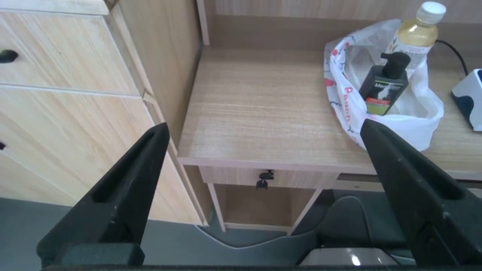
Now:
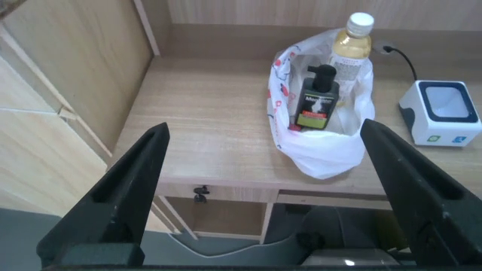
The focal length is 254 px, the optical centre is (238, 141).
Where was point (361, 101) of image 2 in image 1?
[422, 88]
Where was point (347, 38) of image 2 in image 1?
[415, 26]
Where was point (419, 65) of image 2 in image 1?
[465, 56]
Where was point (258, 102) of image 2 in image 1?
[315, 90]
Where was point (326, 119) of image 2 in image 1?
[389, 105]
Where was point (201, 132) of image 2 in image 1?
[264, 119]
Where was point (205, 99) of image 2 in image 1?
[262, 88]
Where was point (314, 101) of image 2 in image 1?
[382, 87]
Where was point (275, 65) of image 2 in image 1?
[332, 55]
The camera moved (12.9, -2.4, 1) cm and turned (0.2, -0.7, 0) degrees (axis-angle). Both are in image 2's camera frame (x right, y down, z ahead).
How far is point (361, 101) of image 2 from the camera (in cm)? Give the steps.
Match in image 1: (422, 88)
Lens distortion: small
Without the rotation = (422, 88) rotated by (-0.2, 0.7, 0) degrees = (427, 88)
Parallax in x = 427 - 361 = 66 px
Pixels from centre = 427 - 238 = 189 px
Depth = (focal length * move right - pixels from centre * move ahead) / parallax = (254 * 12.9 - 189 * 1) / 66 = (3276.6 - 189) / 66 = 3087.6 / 66 = 46.8 cm
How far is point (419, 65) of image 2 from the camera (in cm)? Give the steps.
Match in image 1: (465, 56)
Lens distortion: small
Without the rotation = (465, 56) rotated by (-0.2, 0.7, 0) degrees = (470, 56)
Parallax in x = 470 - 419 = 51 px
Pixels from centre = 470 - 238 = 232 px
Depth = (focal length * move right - pixels from centre * move ahead) / parallax = (254 * 12.9 - 232 * 1) / 51 = (3276.6 - 232) / 51 = 3044.6 / 51 = 59.7 cm
